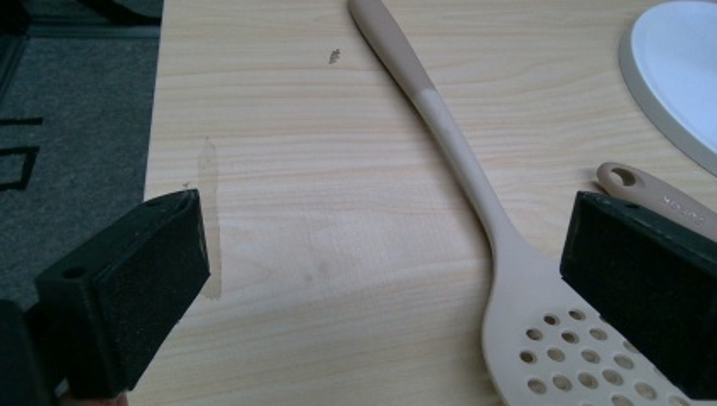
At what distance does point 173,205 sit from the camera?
0.264ft

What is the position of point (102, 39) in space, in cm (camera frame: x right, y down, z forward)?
(-78.3, -50.1, 111.4)

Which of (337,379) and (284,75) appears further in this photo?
(284,75)

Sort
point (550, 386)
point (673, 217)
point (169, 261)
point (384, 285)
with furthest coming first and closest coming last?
point (673, 217), point (384, 285), point (550, 386), point (169, 261)

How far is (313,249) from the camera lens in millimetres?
182

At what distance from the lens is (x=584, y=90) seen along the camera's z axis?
266mm

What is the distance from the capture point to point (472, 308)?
17.7cm

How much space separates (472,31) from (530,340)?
0.749ft

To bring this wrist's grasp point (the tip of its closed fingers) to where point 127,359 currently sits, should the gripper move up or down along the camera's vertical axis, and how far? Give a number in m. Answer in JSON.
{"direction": "down", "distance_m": 0.025}

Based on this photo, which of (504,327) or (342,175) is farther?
(342,175)

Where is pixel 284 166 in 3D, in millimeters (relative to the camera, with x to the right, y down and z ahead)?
(-40, -20, 202)

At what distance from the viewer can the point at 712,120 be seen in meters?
0.251

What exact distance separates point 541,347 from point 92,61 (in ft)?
4.414

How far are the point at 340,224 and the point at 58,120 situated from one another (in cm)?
113.0

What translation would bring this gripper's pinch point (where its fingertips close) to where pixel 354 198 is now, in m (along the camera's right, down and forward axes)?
(-0.012, -0.004, 0.087)

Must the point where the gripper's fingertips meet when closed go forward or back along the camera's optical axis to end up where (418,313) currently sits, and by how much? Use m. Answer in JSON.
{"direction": "forward", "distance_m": 0.061}

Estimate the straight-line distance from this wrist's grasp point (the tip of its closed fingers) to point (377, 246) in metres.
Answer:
0.078

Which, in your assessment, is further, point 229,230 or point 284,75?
point 284,75

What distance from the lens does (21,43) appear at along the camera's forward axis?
107.0 centimetres

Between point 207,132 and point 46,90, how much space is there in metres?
1.150

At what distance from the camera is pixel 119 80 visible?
3.452 feet

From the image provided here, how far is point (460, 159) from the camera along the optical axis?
201 mm

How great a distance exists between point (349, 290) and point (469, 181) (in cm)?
8.6

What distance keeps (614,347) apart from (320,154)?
16.8cm

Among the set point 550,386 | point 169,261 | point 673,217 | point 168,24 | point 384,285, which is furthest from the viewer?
point 168,24

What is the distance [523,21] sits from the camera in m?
0.297

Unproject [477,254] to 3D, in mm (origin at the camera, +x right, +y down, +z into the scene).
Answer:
(62, 27, 192)
